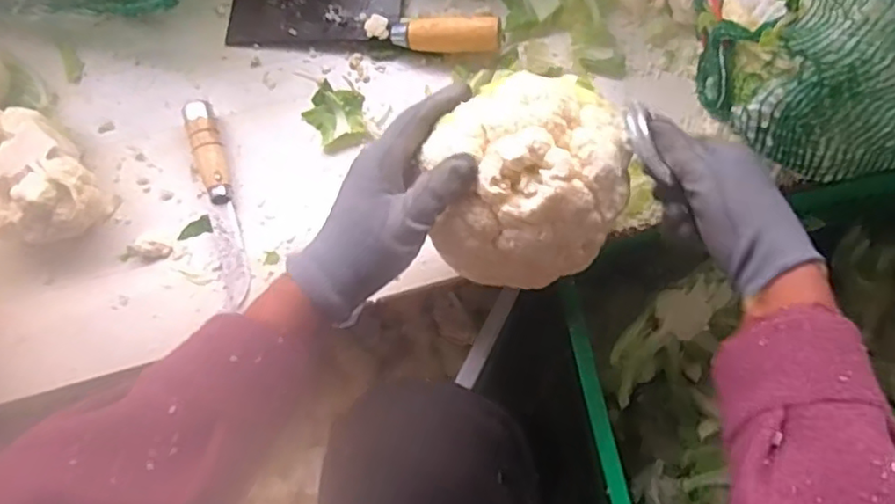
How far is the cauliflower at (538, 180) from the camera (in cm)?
43.1
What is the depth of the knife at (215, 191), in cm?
54.7
